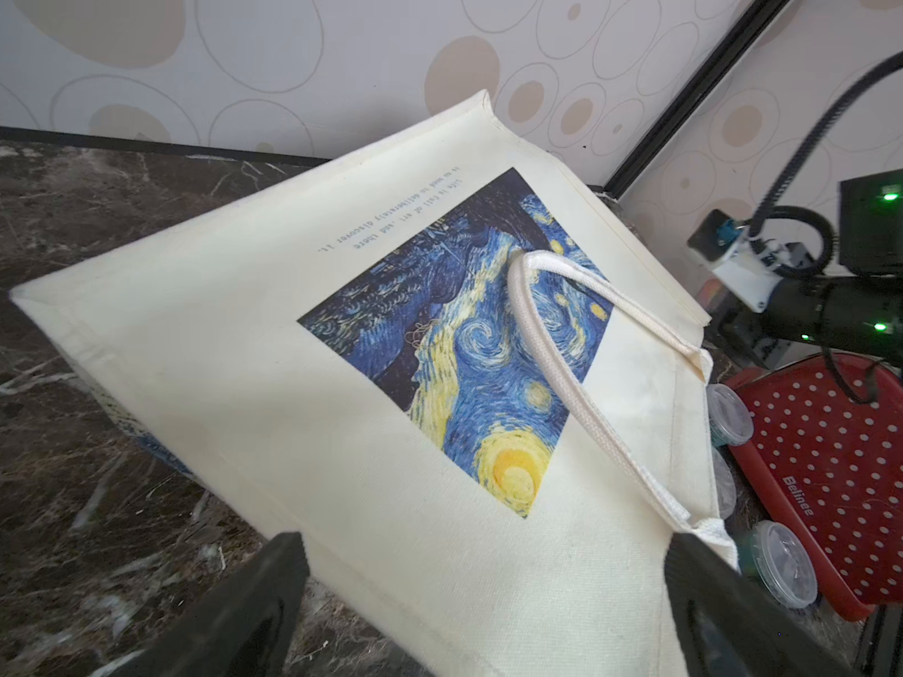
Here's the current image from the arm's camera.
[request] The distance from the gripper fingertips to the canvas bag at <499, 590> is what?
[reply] 0.078 m.
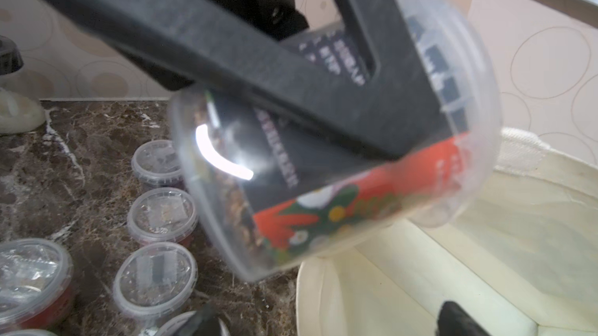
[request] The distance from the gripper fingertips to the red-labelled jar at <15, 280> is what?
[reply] 0.292 m.
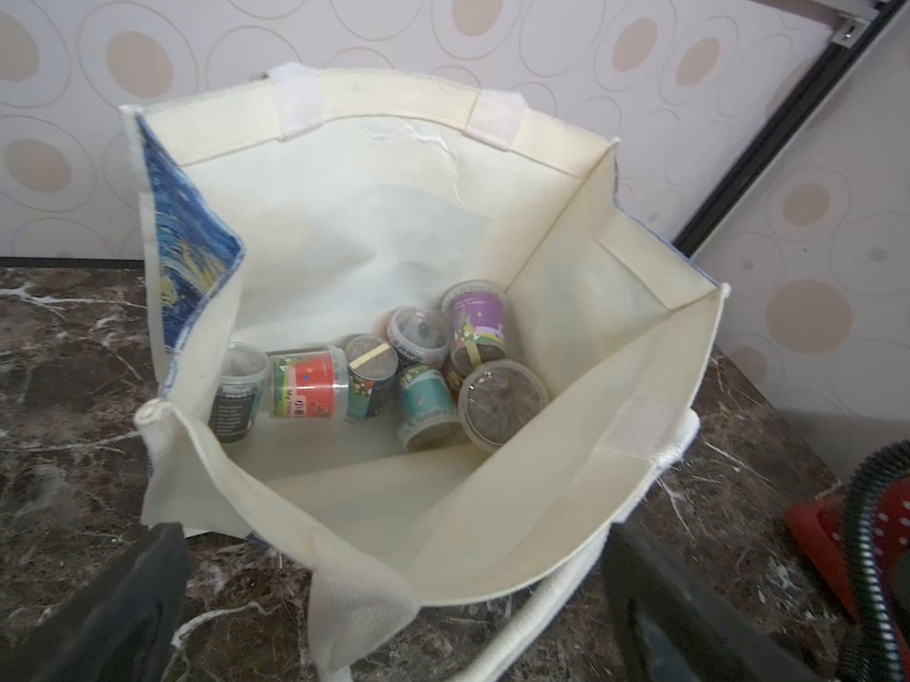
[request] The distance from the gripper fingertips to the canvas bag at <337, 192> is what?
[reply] 0.270 m.
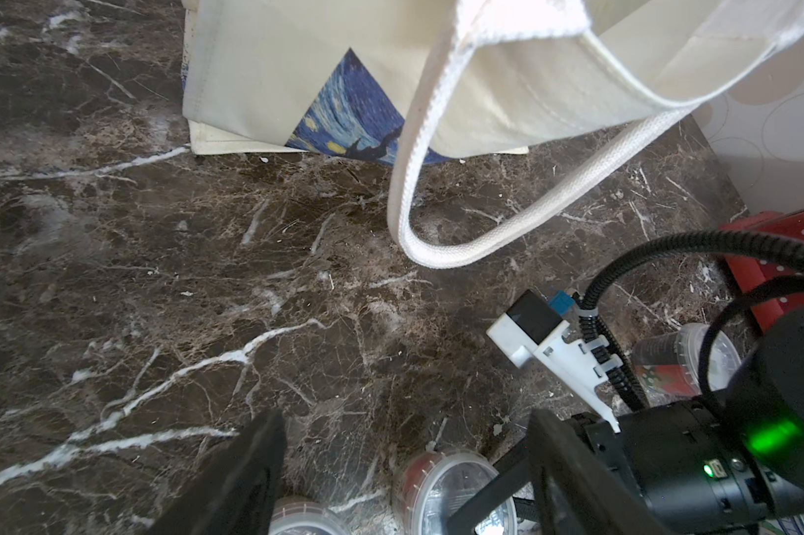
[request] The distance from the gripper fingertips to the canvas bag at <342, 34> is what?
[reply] 0.143 m.
